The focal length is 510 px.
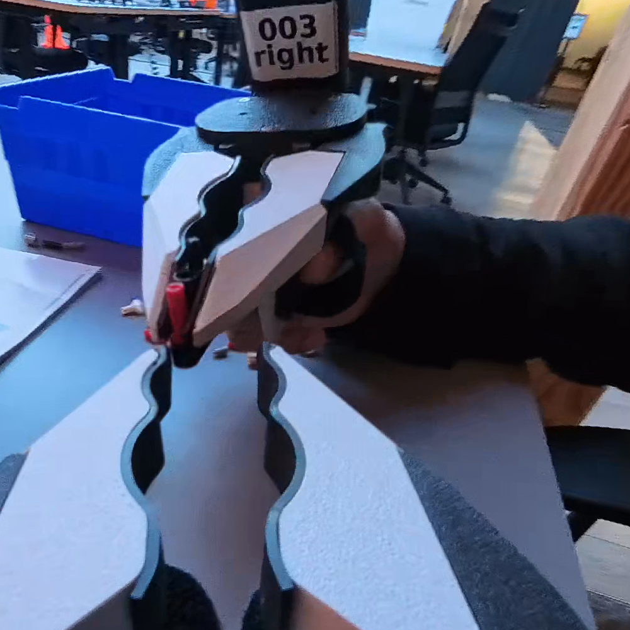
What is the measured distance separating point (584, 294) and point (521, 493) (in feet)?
0.453

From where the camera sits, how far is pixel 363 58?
2.729 metres

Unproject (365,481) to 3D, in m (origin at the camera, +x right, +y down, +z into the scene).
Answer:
(0.008, 0.030, 0.089)

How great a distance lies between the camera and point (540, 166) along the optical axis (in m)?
4.705

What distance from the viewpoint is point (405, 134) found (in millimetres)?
3246

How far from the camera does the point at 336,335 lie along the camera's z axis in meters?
0.371

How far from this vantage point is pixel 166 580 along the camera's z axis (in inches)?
6.84

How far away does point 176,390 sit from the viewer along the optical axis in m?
0.281

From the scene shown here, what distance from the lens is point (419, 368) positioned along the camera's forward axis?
1.183 feet

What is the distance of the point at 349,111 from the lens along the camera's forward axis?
0.746ft

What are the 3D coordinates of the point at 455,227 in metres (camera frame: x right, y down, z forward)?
(0.080, -0.048, 0.343)

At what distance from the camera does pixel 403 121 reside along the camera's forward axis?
10.334 ft

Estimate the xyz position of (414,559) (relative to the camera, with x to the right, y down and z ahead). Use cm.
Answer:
(1.4, 3.6, 7.4)
